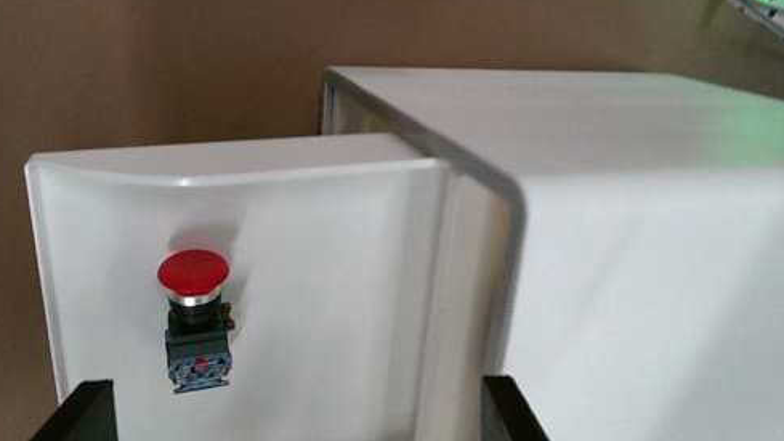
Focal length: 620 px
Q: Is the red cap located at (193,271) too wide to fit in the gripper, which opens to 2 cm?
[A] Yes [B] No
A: A
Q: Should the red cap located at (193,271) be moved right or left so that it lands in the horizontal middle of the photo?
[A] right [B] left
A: A
